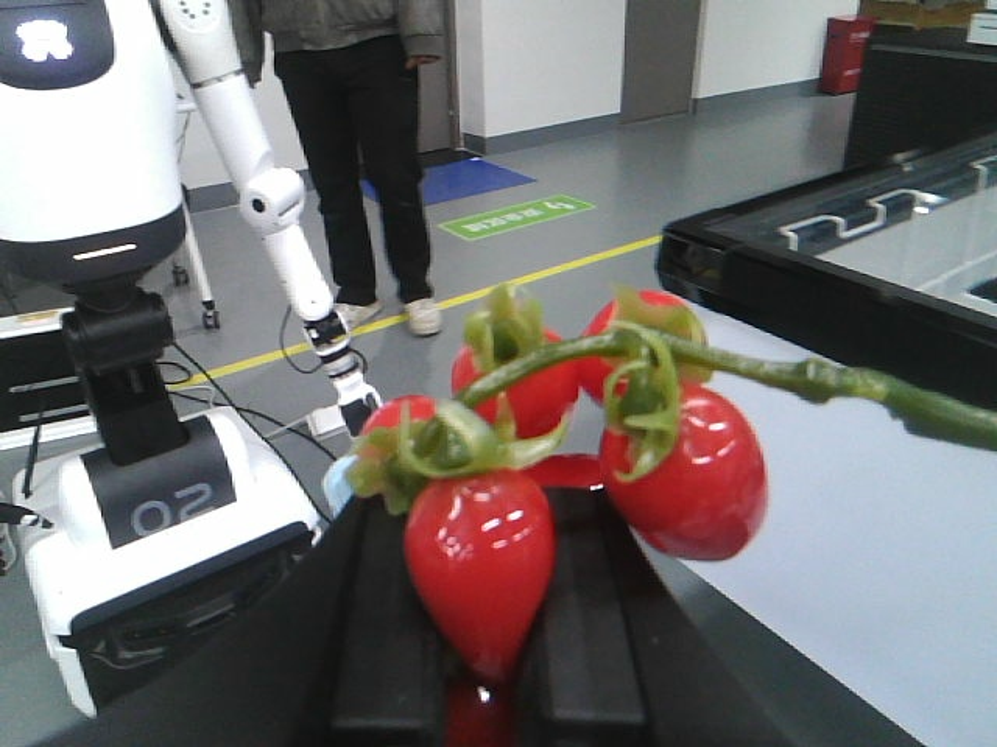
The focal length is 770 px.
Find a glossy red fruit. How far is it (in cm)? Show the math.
Location: (479, 533)
Edge pixels: (479, 475), (479, 677)
Apparent size = 677 - 475 = 202 px
Real size: about 2.3 cm
Distance from the camera = focal length * real size / apparent size = 770 * 2.3 / 202 = 8.8 cm
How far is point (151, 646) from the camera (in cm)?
128.2
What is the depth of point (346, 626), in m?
0.085
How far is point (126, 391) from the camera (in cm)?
141.1
